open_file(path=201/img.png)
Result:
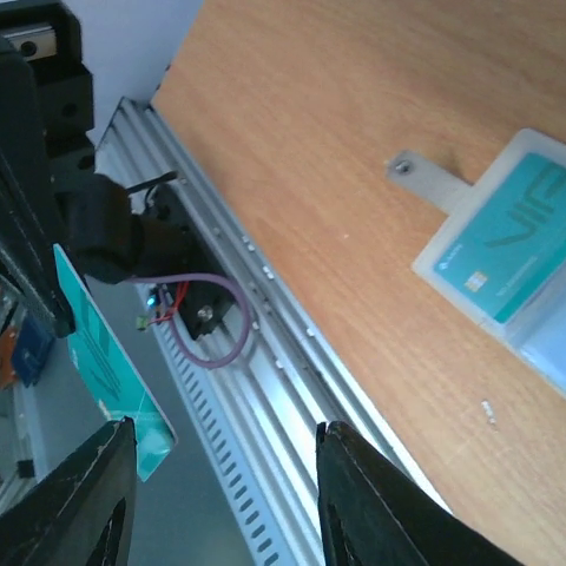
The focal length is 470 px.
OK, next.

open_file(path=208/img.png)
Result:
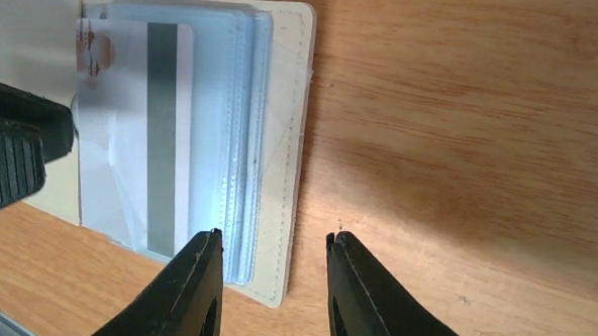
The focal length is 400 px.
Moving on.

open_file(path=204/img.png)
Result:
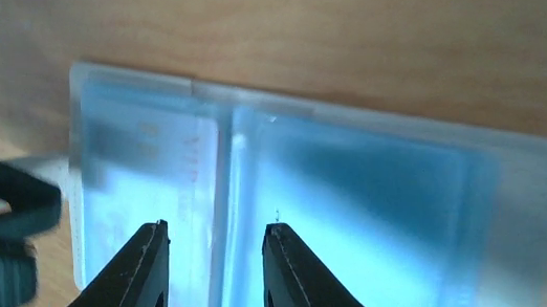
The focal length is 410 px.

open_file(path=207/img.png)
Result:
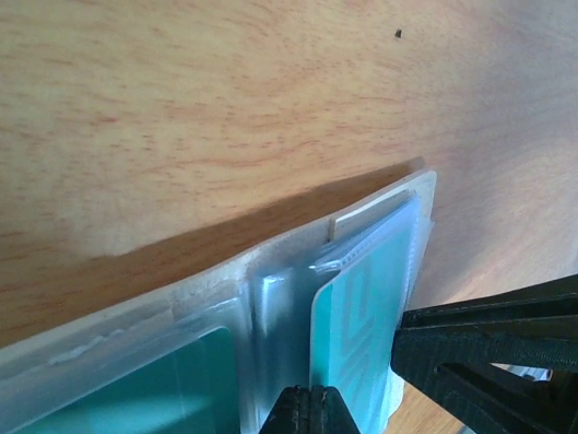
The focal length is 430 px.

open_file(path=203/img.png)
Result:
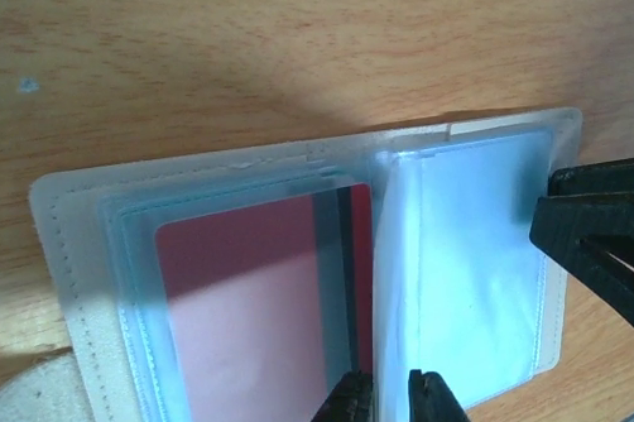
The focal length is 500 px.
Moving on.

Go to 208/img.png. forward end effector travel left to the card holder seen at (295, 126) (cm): 4.0
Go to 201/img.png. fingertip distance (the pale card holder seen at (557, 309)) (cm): 22.5
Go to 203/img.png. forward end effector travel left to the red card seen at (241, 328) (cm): 3.3
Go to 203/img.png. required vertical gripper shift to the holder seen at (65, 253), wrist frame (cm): 2.1 up
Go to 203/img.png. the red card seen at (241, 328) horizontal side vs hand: left
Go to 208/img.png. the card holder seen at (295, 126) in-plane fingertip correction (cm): 0.6 right / 1.3 up
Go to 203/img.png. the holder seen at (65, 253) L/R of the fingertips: left
